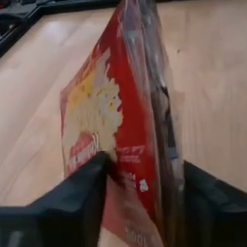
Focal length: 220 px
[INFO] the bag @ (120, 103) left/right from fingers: 8 millimetres to the left
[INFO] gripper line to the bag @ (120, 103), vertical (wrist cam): 32 millimetres up
